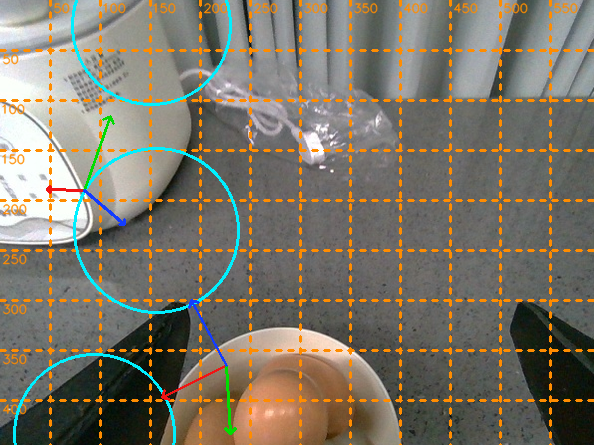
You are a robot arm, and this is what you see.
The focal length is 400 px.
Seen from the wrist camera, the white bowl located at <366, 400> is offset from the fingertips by 0.8 inches to the right.
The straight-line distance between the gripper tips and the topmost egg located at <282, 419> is 3.5 inches.
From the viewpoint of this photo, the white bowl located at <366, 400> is 8.3 inches away.
